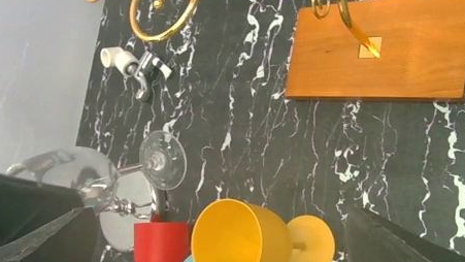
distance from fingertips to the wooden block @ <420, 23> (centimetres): 43.7
